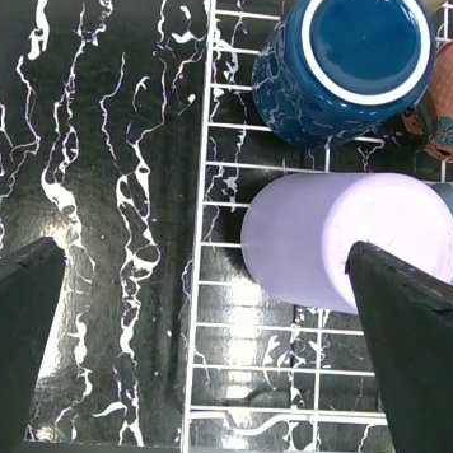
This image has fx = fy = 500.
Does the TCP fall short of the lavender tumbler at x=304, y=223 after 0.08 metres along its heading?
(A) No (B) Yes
(A) No

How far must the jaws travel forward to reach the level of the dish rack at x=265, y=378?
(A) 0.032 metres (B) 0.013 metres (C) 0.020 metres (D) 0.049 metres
(D) 0.049 metres

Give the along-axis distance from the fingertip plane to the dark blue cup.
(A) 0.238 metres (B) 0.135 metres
(B) 0.135 metres

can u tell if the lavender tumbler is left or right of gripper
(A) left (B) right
(B) right

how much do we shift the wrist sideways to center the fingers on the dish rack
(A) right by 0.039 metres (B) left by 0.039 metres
(A) right by 0.039 metres

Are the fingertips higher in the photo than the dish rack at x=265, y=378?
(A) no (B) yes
(B) yes

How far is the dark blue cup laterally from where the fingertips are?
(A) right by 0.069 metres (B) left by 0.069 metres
(A) right by 0.069 metres

